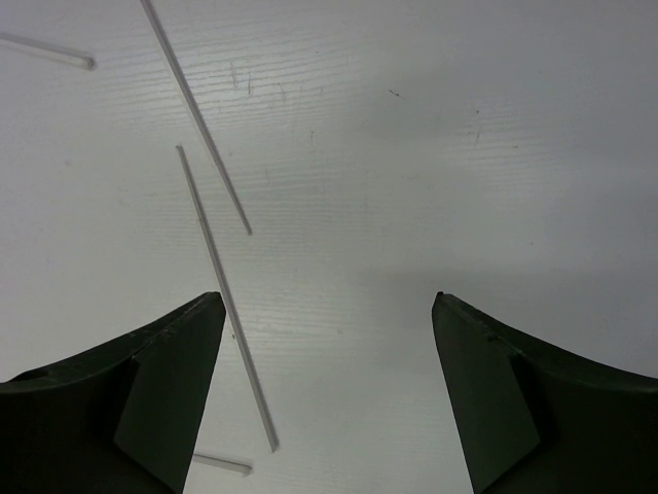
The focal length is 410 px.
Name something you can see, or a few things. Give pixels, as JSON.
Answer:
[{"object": "long thin stick", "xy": [226, 298]}]

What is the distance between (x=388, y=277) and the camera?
256 millimetres

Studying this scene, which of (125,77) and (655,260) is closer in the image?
(655,260)

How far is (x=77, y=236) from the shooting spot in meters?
0.302

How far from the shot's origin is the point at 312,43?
9.17 inches

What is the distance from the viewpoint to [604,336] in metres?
0.235

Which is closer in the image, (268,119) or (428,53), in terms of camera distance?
(428,53)

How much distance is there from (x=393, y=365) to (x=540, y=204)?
0.135 meters

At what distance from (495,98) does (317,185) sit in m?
0.112

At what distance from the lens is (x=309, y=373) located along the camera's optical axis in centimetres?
28.5

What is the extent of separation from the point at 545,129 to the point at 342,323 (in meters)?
0.166

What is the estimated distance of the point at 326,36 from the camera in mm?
230

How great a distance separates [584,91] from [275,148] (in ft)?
0.568

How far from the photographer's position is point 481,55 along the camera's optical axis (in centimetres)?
21.5

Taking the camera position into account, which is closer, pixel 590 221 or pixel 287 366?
pixel 590 221

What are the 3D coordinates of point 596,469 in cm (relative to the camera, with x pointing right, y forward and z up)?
(4.1, 6.1, -3.4)

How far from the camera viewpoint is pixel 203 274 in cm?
28.6

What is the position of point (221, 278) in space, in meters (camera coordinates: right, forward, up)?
(-0.072, 0.282, -0.023)
